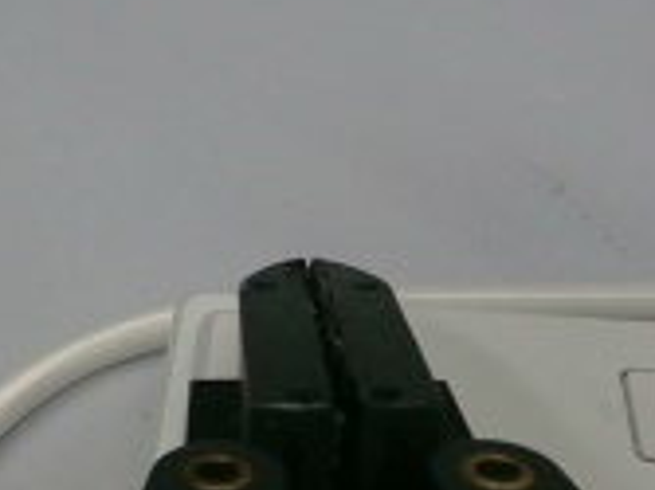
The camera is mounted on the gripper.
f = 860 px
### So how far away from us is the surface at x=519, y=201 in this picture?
0.17 metres

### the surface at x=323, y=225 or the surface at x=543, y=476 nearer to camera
The surface at x=543, y=476

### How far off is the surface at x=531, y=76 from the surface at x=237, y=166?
0.07 metres

